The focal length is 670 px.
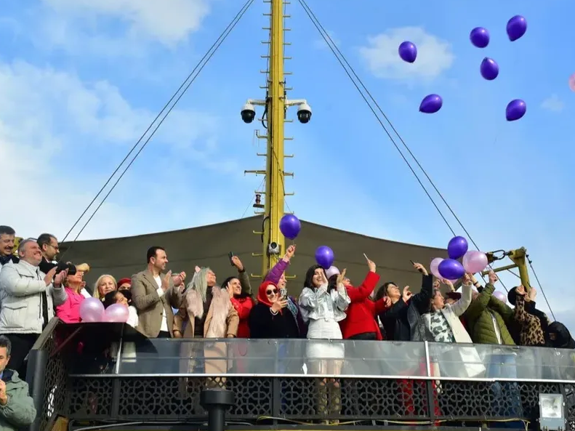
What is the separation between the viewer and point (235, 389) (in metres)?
6.31

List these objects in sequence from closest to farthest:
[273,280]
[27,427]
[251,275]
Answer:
[27,427] → [273,280] → [251,275]

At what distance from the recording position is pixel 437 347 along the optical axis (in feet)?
21.9

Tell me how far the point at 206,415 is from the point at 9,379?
6.97 ft

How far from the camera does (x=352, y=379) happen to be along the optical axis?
6.42 meters

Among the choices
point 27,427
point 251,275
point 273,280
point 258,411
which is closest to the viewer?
point 27,427

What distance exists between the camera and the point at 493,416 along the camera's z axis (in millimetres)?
6501

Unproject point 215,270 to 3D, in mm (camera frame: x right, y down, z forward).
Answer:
(-1491, 1133, 13969)

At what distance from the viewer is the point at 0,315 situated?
19.4ft

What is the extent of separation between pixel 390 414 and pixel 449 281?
266 centimetres

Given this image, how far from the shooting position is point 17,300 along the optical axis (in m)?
5.90

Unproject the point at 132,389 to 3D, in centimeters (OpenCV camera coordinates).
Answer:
(-145, 164, 634)

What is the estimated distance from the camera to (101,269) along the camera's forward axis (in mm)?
13736

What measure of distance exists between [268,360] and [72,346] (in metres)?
1.90

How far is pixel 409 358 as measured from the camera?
6.60 metres

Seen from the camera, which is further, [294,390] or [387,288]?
[387,288]

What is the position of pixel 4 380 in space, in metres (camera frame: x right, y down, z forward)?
(-1.88, 1.10, 4.52)

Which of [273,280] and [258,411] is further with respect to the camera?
[273,280]

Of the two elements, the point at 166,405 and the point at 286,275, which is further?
the point at 286,275

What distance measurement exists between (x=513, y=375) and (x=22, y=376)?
4724mm

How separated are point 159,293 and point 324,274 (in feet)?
5.85

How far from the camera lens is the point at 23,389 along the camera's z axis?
4.45 metres

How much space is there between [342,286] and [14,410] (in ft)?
12.2
